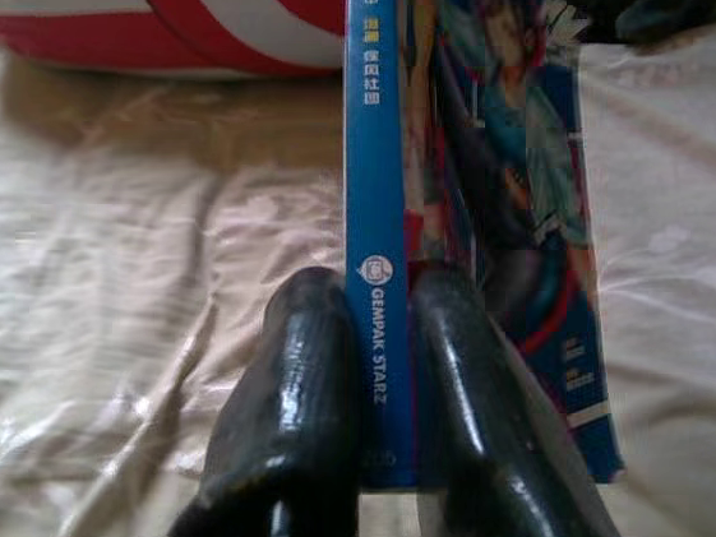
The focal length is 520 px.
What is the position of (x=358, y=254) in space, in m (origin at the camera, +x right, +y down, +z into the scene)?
(0.000, -0.002, 0.085)

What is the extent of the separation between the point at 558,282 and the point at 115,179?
0.468 m

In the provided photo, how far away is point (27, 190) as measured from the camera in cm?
49.7

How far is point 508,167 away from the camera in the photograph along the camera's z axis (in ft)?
0.537

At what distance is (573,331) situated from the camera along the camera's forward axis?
161mm

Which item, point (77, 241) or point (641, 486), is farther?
point (77, 241)

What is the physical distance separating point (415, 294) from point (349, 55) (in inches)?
2.03

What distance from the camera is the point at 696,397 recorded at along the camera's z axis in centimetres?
26.0

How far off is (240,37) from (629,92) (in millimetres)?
360

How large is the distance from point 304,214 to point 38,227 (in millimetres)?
242

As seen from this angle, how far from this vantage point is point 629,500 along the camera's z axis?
25.3cm

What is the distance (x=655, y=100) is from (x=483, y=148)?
1.076ft

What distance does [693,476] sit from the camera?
0.242 meters

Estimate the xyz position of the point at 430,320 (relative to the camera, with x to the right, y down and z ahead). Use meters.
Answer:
(0.010, 0.008, 0.076)

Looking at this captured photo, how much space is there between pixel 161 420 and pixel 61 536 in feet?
0.275

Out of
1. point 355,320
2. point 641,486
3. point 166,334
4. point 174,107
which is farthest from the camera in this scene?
point 174,107

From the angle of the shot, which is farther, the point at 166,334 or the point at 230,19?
the point at 230,19

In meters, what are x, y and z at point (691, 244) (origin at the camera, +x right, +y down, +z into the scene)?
(0.207, -0.015, 0.317)

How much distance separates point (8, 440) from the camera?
34.5cm

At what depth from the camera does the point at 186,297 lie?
42.2cm

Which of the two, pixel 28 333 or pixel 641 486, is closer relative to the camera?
pixel 641 486

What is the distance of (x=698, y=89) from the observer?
1.330 feet

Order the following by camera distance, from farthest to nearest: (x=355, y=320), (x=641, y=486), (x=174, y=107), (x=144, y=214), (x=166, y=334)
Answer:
(x=174, y=107) > (x=144, y=214) > (x=166, y=334) > (x=641, y=486) > (x=355, y=320)
